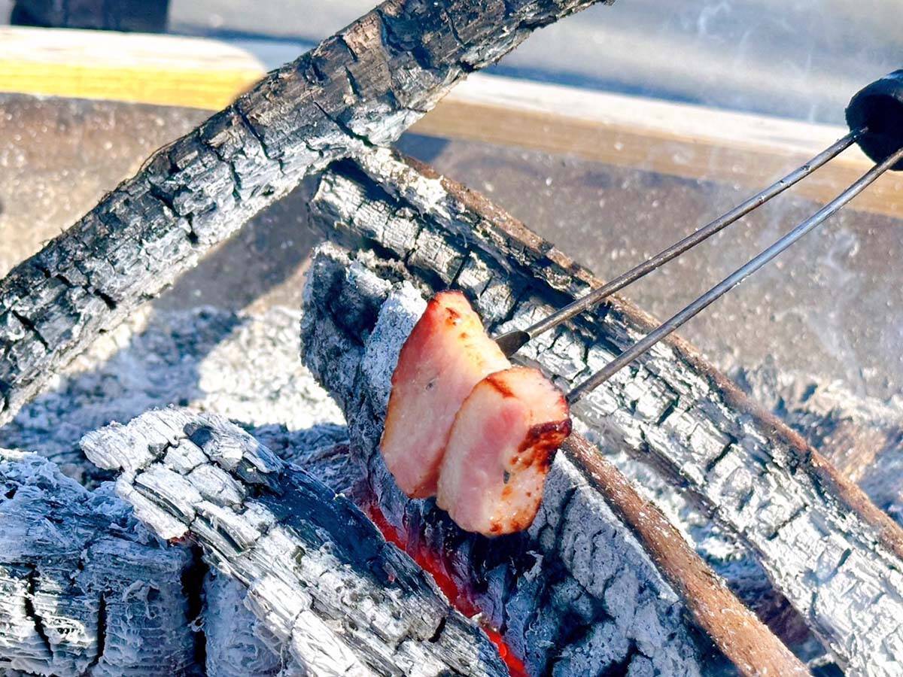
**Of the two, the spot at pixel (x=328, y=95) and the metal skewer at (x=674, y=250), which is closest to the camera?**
metal skewer at (x=674, y=250)

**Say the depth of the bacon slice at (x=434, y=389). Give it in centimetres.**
27.7

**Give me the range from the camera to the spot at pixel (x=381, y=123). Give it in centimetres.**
35.2

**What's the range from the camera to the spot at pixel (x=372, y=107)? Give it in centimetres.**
34.6

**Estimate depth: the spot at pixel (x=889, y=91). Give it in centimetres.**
30.8

